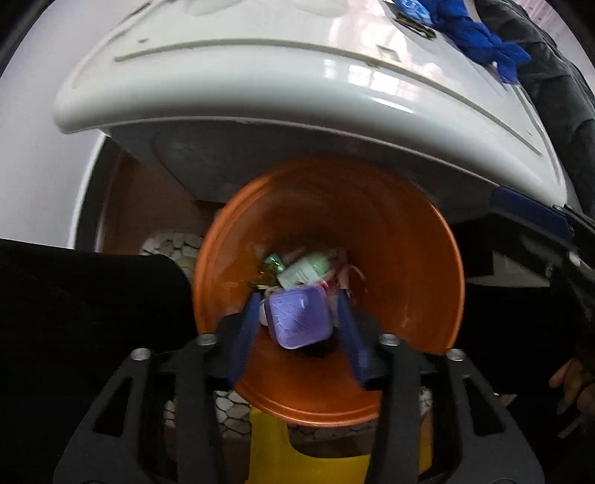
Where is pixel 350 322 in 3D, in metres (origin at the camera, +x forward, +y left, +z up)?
(0.091, -0.021, -0.034)

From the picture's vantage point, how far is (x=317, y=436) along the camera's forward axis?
0.37 meters

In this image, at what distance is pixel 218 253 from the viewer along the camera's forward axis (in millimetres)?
175

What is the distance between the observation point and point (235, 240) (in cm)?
20.6

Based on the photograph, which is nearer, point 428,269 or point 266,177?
point 266,177

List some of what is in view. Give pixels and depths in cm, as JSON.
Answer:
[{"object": "round orange plastic bin", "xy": [420, 261], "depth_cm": 23.7}, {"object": "small square purple plastic box", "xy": [299, 317], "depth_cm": 11.6}, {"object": "pale green bottle", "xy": [307, 268], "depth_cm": 36.2}]

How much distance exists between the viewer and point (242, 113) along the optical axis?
0.372 ft

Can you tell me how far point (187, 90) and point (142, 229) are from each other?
44.4 cm

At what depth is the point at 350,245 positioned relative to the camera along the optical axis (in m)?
0.38

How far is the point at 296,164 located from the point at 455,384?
17.9 centimetres

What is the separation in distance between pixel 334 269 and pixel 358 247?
53mm

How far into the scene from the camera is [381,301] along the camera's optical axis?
1.082 ft

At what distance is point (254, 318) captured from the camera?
103 mm

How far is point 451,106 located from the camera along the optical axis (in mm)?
127

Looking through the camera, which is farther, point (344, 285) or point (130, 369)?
point (344, 285)

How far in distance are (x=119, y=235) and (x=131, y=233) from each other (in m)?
0.04

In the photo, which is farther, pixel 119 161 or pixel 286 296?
pixel 119 161

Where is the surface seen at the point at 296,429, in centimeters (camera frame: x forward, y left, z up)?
(36.8, 0.7, -39.6)
